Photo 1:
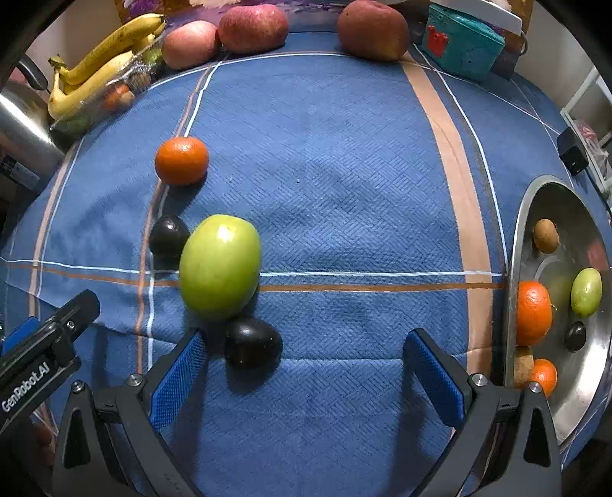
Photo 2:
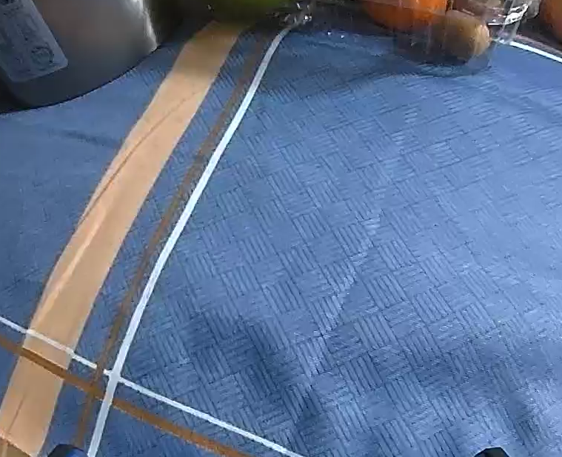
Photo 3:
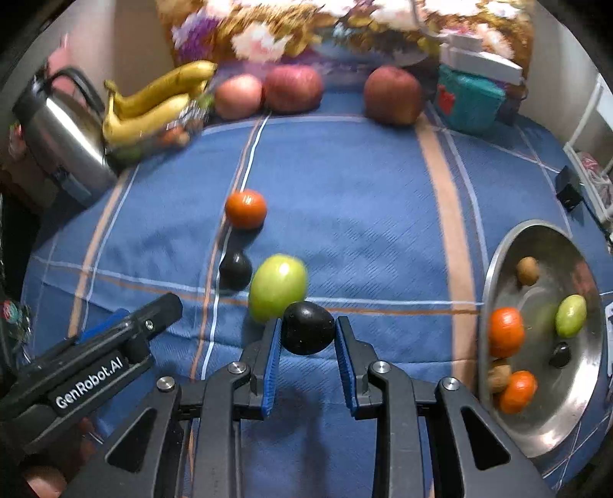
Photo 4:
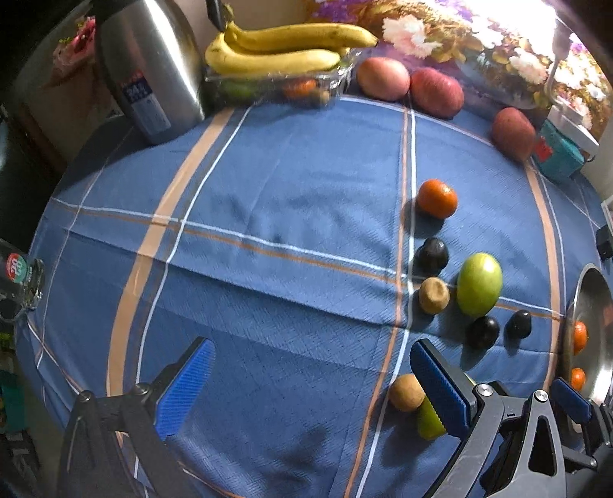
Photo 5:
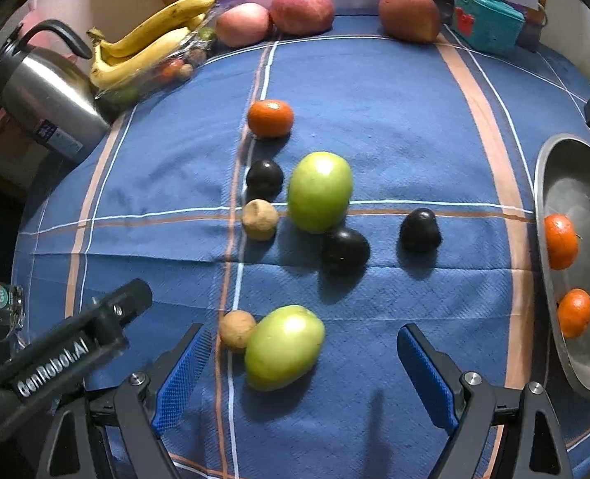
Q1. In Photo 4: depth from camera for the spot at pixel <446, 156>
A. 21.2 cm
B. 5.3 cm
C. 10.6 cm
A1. A

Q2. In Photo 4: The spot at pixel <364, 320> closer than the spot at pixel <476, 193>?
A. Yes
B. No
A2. A

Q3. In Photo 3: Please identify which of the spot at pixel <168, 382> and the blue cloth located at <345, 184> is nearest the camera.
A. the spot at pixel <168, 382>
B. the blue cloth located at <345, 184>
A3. A

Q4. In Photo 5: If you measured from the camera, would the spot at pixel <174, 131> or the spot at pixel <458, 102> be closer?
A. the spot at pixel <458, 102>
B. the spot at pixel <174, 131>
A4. A

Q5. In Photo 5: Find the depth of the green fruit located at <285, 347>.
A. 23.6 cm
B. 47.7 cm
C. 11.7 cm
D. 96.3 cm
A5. C

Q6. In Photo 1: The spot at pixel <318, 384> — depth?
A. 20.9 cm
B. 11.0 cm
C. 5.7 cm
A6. B

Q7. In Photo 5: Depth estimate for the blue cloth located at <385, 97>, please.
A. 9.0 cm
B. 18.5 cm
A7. B

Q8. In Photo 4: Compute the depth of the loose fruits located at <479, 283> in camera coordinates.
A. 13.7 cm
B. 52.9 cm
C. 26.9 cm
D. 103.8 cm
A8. A

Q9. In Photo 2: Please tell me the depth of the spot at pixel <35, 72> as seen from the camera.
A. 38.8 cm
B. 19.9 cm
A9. B

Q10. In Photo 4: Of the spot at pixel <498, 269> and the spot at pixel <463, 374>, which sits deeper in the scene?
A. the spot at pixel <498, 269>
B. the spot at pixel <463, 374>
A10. A

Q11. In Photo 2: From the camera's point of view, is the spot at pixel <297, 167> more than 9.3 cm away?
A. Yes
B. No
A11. A

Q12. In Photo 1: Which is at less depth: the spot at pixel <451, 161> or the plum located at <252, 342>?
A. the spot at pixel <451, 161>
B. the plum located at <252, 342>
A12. B

